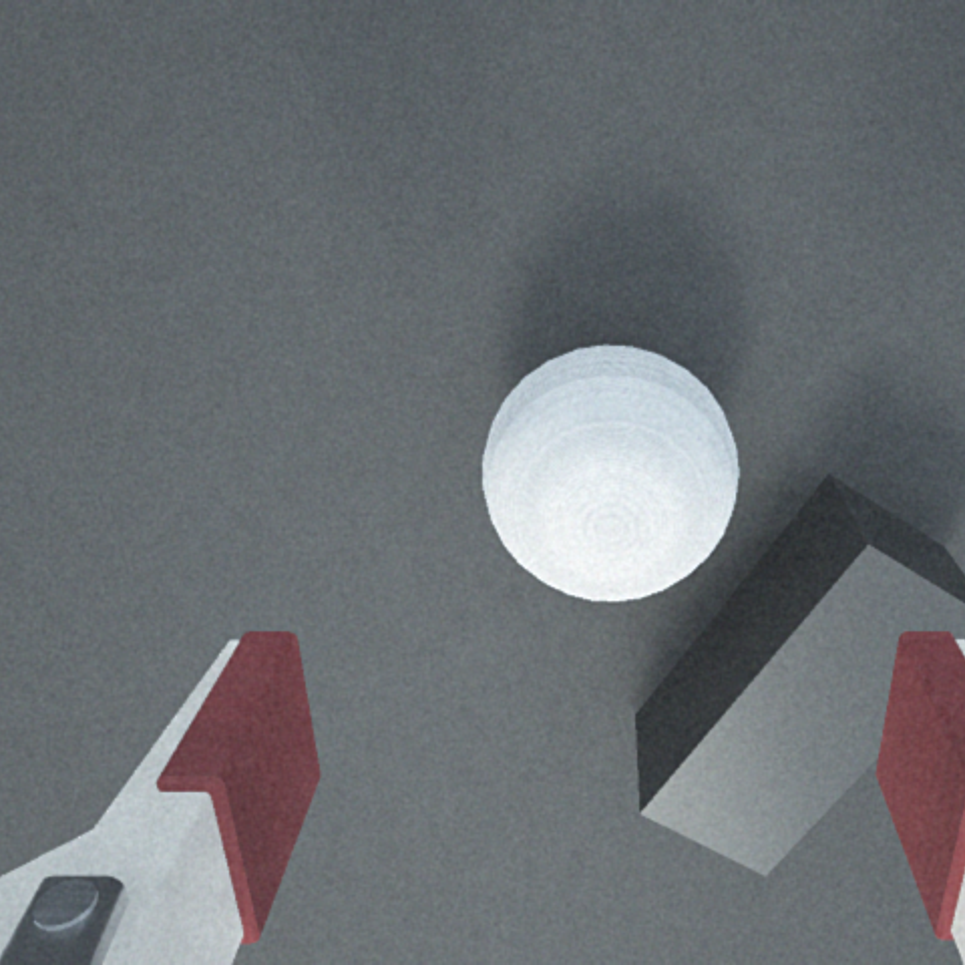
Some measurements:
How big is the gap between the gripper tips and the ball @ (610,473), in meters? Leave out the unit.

0.037

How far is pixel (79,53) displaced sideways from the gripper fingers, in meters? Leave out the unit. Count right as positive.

-0.086

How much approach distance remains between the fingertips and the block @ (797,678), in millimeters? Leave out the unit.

42

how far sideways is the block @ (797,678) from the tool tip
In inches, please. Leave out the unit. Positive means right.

+1.4

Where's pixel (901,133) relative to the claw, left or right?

right

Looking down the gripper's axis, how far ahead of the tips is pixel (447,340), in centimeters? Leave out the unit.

7.5

